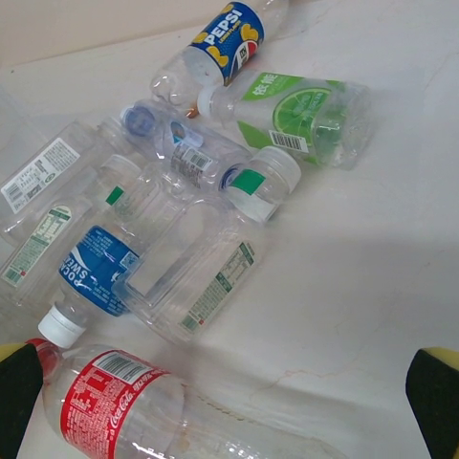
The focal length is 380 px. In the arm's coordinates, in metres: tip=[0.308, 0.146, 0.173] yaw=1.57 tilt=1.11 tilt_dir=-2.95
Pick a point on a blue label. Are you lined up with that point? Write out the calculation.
Blue label: at (99, 258)
Spot straight below the gripper: (318, 437)
Offset right in the image ≈ -0.133 m
Offset up in the image ≈ 0.113 m
Image right, in the arm's axes = (cos(yaw), sin(yaw)) = (cos(1.57), sin(1.57)) = (0.001, 1.000)
Image up, in the arm's axes = (-sin(yaw), cos(yaw)) = (-1.000, 0.001)
Move = offset right × image right + offset up × image up = -0.133 × (0.001, 1.000) + 0.113 × (-1.000, 0.001) = (-0.113, -0.133) m
Goal = tip + move = (0.308, 0.146) + (-0.113, -0.133) = (0.195, 0.013) m
Length of the move = √((-0.113)² + (-0.133)²) = 0.175 m
Lined up (within 0.02 m)? 0.175 ≥ 0.02, so no
